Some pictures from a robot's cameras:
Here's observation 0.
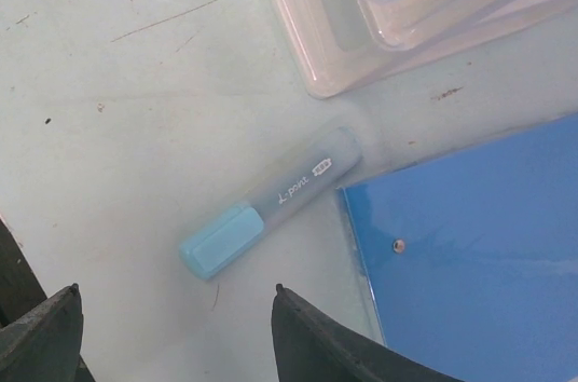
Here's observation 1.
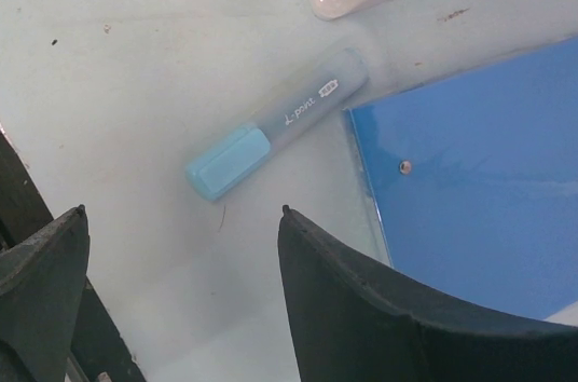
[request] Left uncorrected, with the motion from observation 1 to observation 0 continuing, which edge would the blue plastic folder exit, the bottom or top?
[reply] bottom
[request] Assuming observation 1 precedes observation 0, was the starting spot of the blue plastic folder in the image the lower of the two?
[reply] no
